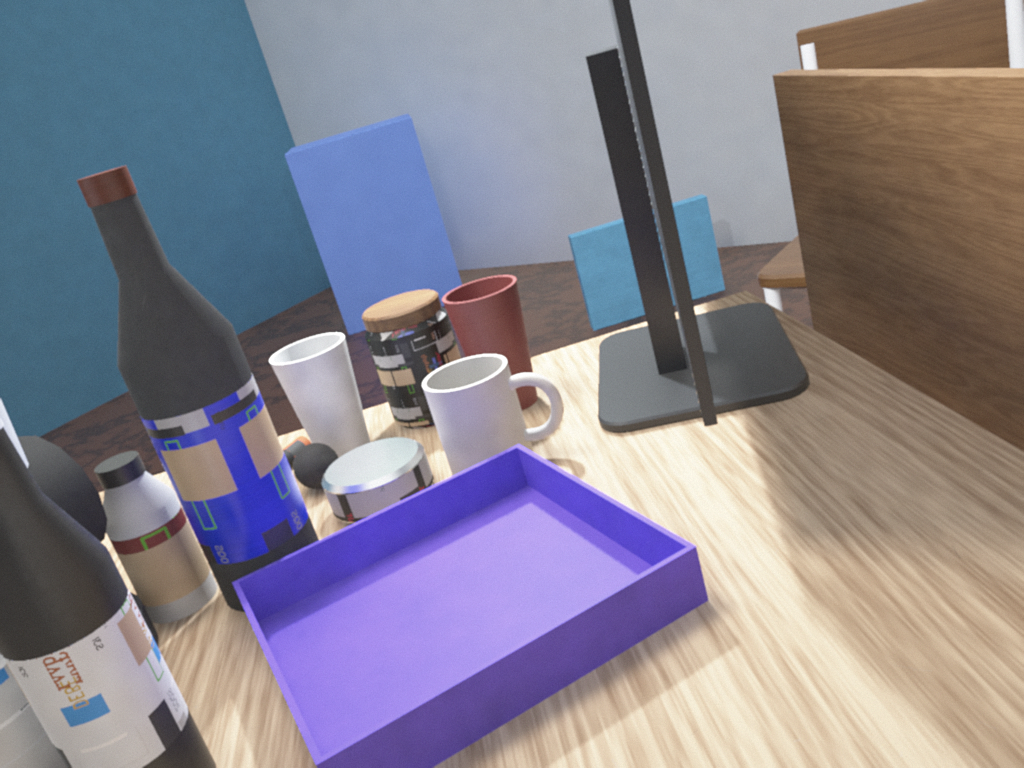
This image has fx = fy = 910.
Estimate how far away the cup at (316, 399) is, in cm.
80.1
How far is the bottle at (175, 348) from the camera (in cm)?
57.9
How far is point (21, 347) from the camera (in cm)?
375.4
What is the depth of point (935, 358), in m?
0.763
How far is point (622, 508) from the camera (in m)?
0.548
